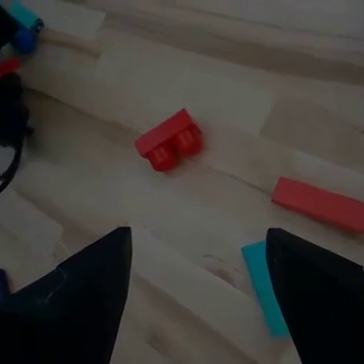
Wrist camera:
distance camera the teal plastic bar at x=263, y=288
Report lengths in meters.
0.281 m
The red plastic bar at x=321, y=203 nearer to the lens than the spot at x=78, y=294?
no
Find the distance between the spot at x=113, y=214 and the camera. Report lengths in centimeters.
37.1 cm
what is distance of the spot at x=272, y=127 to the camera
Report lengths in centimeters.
32.4 cm
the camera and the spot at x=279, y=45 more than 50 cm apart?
no
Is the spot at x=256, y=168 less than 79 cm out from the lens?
yes
